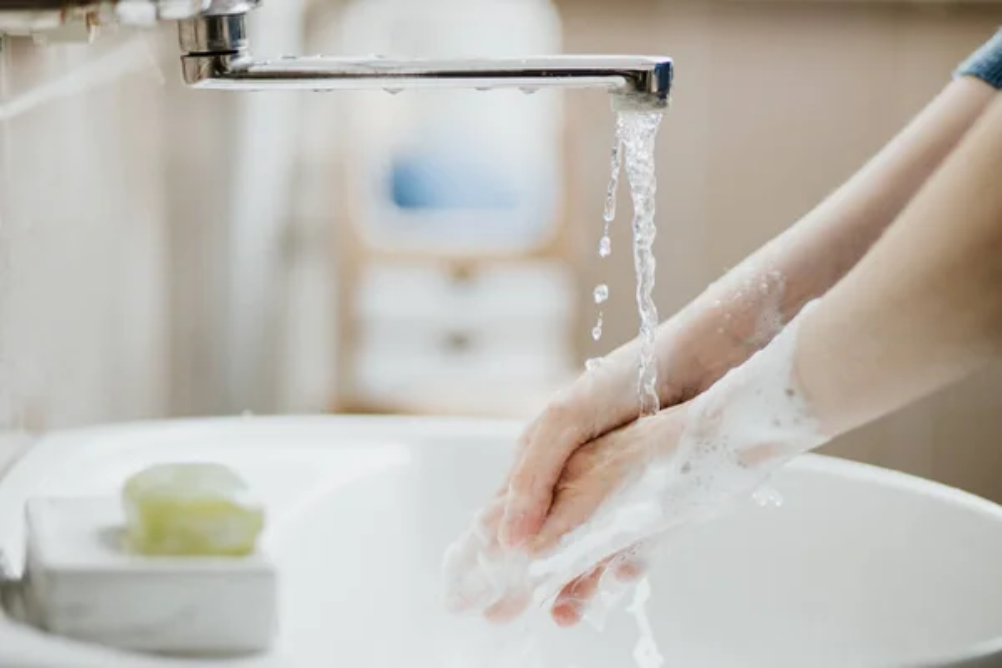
<question>How much does the translucent green soap measure along its longest side? (in m)</question>
<answer>0.062 m</answer>
<question>What size is the faucet spout along its longest edge? (in m)</question>
<answer>0.233 m</answer>
<question>I'm curious how long the marble soap dish is. (in m)</question>
<answer>0.111 m</answer>
